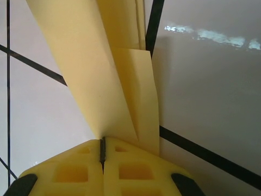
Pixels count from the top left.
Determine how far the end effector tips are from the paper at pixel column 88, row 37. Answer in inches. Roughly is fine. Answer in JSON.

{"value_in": 2}

